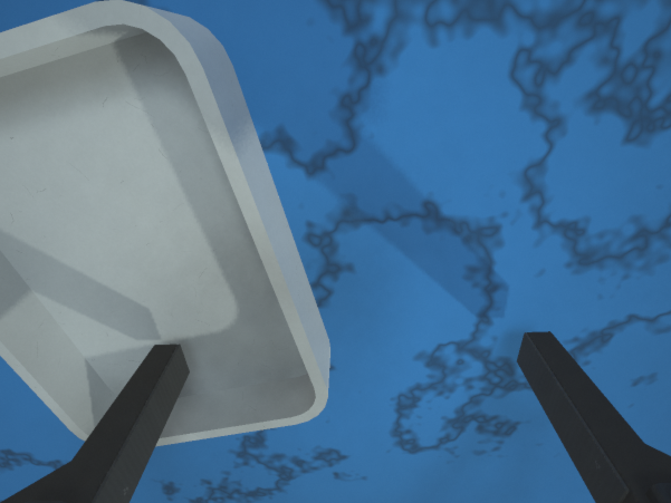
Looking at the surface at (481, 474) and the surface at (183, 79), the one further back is the surface at (481, 474).
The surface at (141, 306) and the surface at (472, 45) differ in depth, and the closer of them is the surface at (472, 45).
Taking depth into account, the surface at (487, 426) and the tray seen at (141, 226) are 11 centimetres apart.
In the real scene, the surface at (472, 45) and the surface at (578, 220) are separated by 5 centimetres, point to point.
